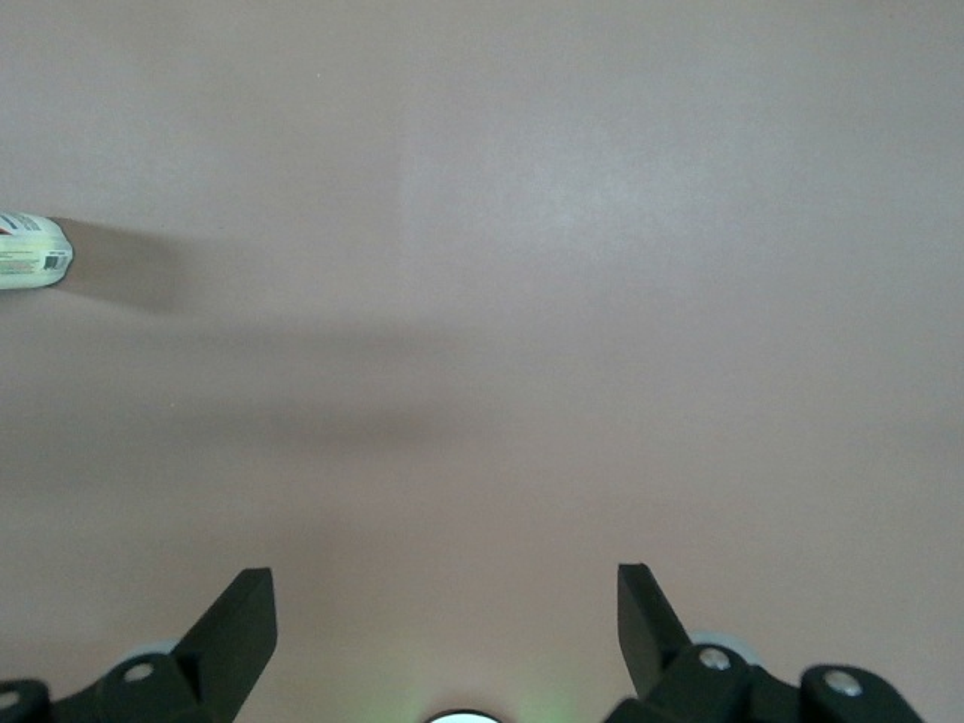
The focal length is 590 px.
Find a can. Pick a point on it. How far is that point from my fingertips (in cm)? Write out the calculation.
Where the fingertips would meet: at (447, 576), depth ~ 16.4 cm
Can: at (33, 250), depth ~ 54.3 cm
Forward = object depth - fingertip depth = 54.3 - 16.4 = 37.9 cm
Right of the fingertips ~ -41.4 cm
Down from the fingertips ~ -16.6 cm
Total distance = sqrt(forward**2 + right**2 + down**2) = sqrt(37.9**2 + (-41.4)**2 + (-16.6)**2) = 58.5 cm
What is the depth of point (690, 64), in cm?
56.8
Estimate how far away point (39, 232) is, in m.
0.555
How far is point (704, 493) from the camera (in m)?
0.650
